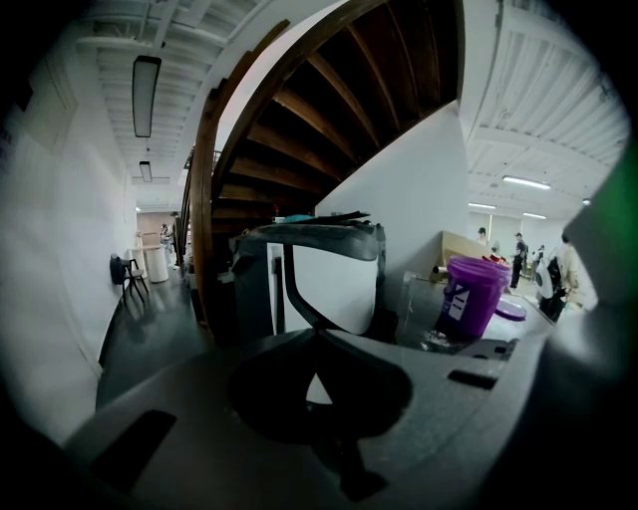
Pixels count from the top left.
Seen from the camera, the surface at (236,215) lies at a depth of 1378 mm.
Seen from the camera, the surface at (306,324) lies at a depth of 508 mm.
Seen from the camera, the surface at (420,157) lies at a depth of 1147 mm.
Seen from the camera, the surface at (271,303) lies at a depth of 556 mm.
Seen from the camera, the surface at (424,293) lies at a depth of 485 mm.
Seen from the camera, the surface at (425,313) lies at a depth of 354 mm.
